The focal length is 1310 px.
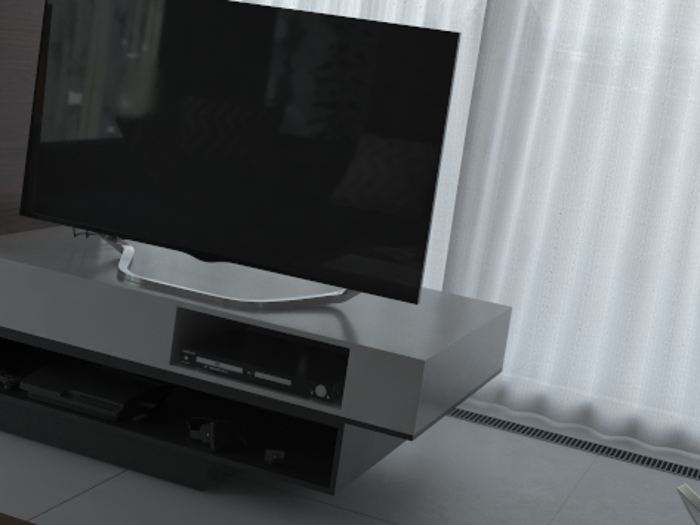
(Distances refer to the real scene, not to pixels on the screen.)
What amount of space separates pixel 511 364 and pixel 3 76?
6.79ft

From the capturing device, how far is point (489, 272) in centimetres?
467

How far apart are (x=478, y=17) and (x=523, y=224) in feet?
2.46

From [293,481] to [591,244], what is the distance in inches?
65.2

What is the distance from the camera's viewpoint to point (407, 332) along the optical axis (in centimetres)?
344

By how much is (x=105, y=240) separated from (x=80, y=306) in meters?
0.38

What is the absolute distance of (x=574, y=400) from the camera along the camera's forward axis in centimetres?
462

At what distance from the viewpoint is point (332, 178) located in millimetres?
3418

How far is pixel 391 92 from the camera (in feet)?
10.9

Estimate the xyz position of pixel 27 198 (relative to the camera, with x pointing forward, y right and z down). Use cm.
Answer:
(376, -94, -18)

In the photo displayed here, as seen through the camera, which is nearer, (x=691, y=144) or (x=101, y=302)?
(x=101, y=302)

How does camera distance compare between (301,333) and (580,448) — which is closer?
(301,333)

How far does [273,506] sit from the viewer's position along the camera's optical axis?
11.4 ft

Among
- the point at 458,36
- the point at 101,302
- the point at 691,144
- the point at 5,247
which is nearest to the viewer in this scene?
the point at 458,36

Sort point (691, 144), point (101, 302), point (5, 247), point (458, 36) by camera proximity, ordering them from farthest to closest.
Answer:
1. point (691, 144)
2. point (5, 247)
3. point (101, 302)
4. point (458, 36)

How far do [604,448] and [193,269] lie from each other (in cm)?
159

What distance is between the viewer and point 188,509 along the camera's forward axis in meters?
3.37

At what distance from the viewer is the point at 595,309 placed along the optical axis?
4568mm

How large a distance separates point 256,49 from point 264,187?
14.5 inches

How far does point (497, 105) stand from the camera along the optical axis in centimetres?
463

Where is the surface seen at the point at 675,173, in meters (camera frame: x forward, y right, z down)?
(4.44, 1.10, -0.30)

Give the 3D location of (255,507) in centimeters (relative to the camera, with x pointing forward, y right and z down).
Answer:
(345, -25, 63)

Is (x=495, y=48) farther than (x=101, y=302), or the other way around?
(x=495, y=48)
